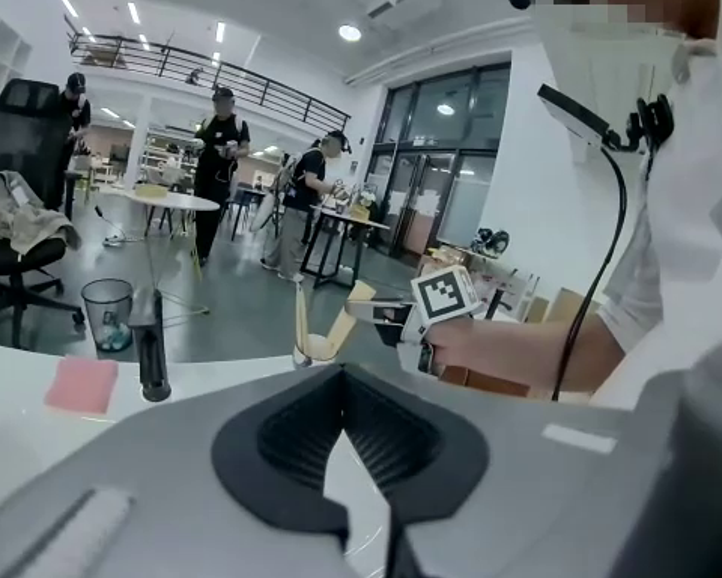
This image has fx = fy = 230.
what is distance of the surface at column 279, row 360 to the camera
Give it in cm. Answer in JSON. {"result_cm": 44.6}
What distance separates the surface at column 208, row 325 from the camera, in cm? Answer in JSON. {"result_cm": 113.4}
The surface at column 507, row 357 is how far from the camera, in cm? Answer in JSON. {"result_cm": 27.0}
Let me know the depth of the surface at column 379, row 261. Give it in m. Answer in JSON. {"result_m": 4.367}
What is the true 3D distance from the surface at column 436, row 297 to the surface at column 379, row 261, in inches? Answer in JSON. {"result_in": 161.9}
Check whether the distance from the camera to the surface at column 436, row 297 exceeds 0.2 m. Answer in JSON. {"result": true}
